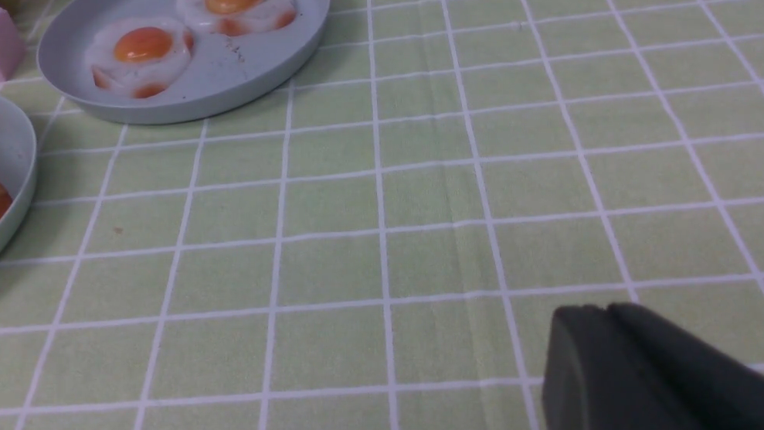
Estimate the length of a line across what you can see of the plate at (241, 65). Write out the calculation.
Physical span ~ 18.1 cm
Edge pixels: (42, 73), (329, 1)
Span in pixels = sqrt((329 - 42)**2 + (73 - 1)**2) = 296 px
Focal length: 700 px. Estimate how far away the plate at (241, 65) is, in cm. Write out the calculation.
Distance = focal length * physical span / span in pixels = 700 * 18.1 / 296 = 42.8 cm
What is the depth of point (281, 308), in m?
0.294
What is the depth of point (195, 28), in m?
0.459
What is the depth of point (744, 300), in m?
0.262
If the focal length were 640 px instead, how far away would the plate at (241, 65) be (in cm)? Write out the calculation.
Distance = focal length * physical span / span in pixels = 640 * 18.1 / 296 = 39.1 cm
